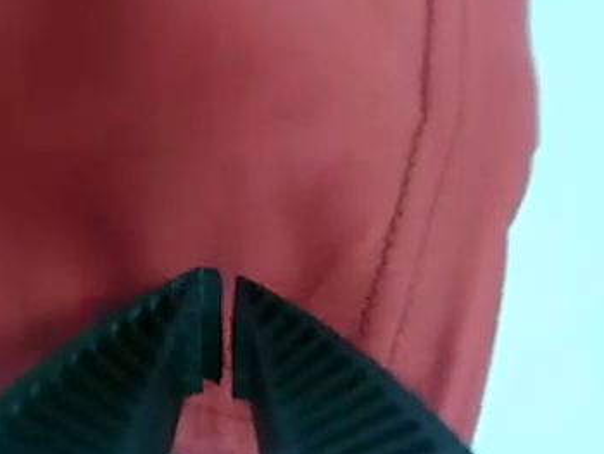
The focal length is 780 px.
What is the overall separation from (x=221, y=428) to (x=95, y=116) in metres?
0.059

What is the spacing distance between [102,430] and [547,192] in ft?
0.354

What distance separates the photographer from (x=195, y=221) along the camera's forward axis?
0.137 m

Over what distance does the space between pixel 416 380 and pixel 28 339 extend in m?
0.071

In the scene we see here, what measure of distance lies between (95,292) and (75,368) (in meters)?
0.033

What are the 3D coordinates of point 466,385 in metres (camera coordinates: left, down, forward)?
(-0.031, 0.030, 0.152)

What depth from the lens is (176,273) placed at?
0.453ft

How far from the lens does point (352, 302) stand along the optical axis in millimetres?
144

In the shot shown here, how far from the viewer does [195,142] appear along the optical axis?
135 millimetres

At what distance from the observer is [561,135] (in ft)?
0.540

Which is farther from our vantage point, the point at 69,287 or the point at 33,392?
the point at 69,287

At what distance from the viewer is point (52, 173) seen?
0.133 metres

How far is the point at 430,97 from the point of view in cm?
14.6

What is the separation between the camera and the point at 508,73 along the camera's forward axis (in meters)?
0.152

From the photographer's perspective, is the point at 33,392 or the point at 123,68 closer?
the point at 33,392

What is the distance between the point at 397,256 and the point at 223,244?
32 mm

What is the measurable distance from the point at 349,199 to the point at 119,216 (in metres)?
0.041

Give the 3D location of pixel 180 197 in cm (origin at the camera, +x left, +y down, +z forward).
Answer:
(2.1, -0.5, 13.6)

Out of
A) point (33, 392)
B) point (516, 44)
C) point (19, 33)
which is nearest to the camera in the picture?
point (33, 392)

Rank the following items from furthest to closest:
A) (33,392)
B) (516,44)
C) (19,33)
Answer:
(516,44) > (19,33) > (33,392)

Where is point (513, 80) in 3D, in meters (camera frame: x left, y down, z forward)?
(-0.041, -0.029, 0.153)

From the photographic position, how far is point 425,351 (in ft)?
0.486

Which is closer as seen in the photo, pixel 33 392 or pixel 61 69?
pixel 33 392
